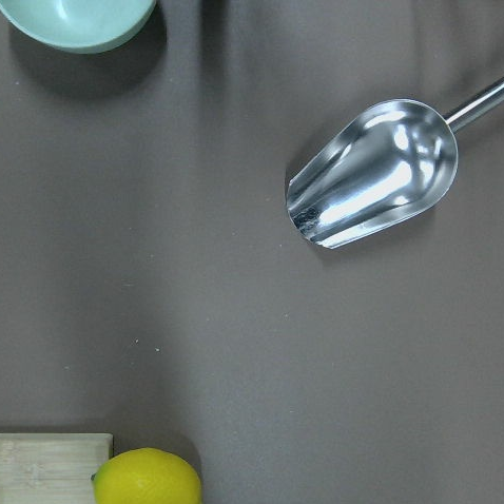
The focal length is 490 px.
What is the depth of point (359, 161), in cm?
41.5
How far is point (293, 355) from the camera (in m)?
0.437
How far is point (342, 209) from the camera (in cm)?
42.2
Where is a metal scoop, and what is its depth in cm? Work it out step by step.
Position in the image: (386, 169)
Edges: (382, 102), (453, 181)
Span in pixels = sqrt((453 - 382)^2 + (181 - 102)^2) = 106 px
True span: about 8.8 cm
Depth = focal length * true span / span in pixels = 490 * 8.8 / 106 = 40.7 cm
